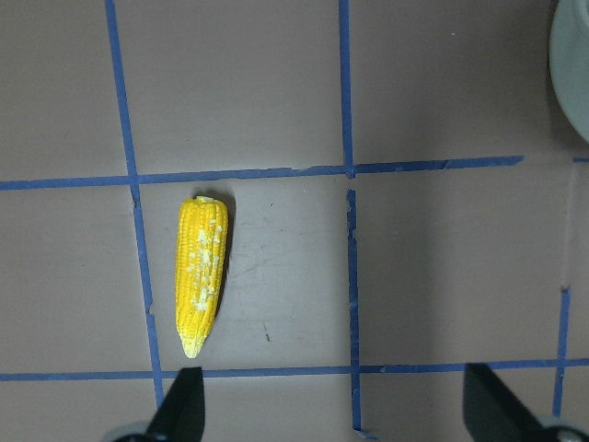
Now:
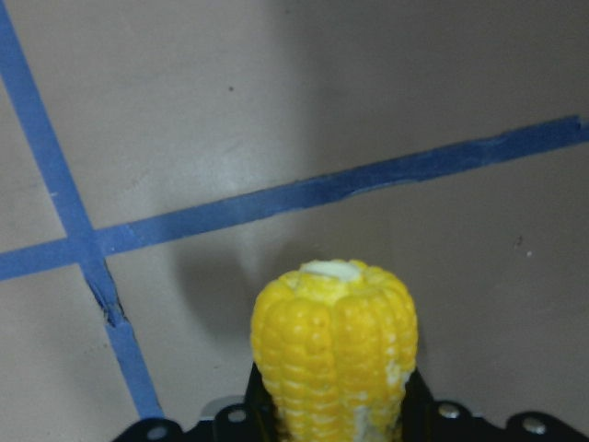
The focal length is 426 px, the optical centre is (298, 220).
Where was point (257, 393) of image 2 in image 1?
on the gripper
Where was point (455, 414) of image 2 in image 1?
on the gripper
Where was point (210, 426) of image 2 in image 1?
on the gripper
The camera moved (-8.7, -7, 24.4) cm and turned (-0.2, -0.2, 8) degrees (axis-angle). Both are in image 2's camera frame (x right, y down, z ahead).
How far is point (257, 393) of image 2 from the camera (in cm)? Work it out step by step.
In image 1: it moves with the camera, so can't triangulate
Depth by eye ≈ 12.6 cm
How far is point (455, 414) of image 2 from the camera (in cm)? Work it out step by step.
In image 1: it moves with the camera, so can't triangulate
Depth by eye ≈ 11.0 cm
